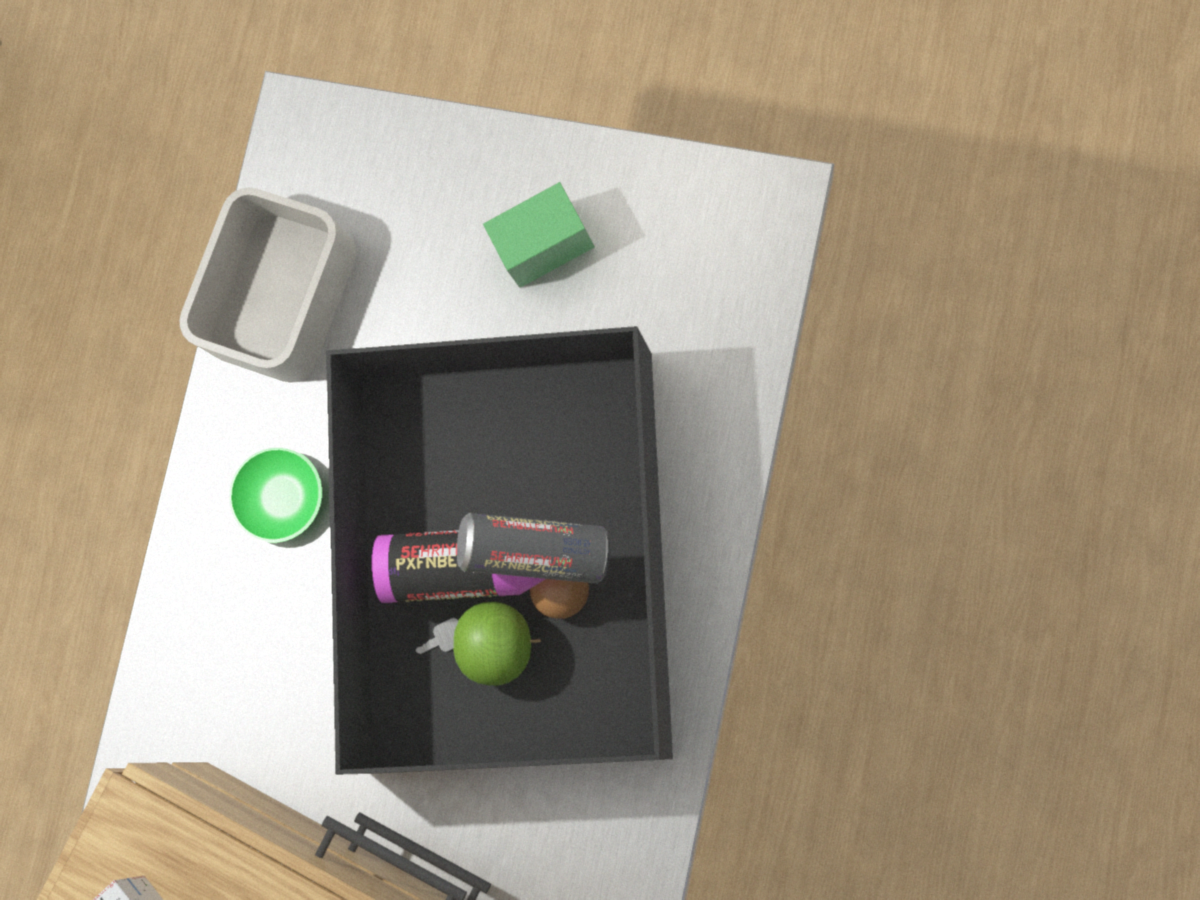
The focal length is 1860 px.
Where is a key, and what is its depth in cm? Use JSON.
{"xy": [441, 637], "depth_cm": 183.5}
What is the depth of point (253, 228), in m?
1.936
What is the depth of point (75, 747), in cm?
278.7
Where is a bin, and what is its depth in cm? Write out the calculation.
Position in the image: (268, 285)
Opposite edges: (238, 365), (300, 202)
Size in the image = sqrt((300 - 238)**2 + (365 - 202)**2) = 174 px
Physical size ~ 17.5 cm
Depth = focal length * physical size / size in the image = 1860 * 17.5 / 174 = 187.1 cm
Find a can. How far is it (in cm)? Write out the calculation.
Position in the image: (533, 548)
Opposite edges: (457, 541), (609, 555)
Size in the image = sqrt((609 - 457)**2 + (555 - 541)**2) = 153 px
Physical size ~ 13.9 cm
Depth = focal length * physical size / size in the image = 1860 * 13.9 / 153 = 169.0 cm
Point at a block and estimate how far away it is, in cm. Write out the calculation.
Position in the image: (538, 235)
Opposite edges: (499, 256), (577, 214)
Size in the image = sqrt((577 - 499)**2 + (256 - 214)**2) = 89 px
Physical size ~ 8.7 cm
Depth = focal length * physical size / size in the image = 1860 * 8.7 / 89 = 181.8 cm
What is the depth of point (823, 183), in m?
1.862
